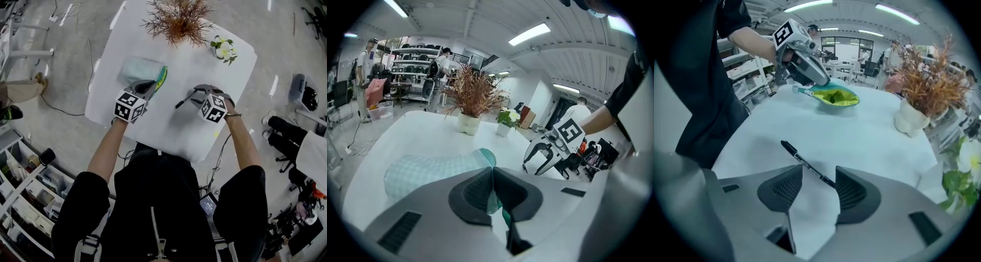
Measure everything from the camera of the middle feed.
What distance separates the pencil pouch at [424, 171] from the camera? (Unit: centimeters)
Approximately 13.4cm.
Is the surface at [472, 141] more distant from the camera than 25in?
No.
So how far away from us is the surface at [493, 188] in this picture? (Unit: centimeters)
Approximately 9.5cm.
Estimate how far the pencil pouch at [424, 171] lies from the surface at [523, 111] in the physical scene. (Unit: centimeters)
Approximately 360.9cm.
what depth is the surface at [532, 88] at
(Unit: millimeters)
Approximately 2861mm.
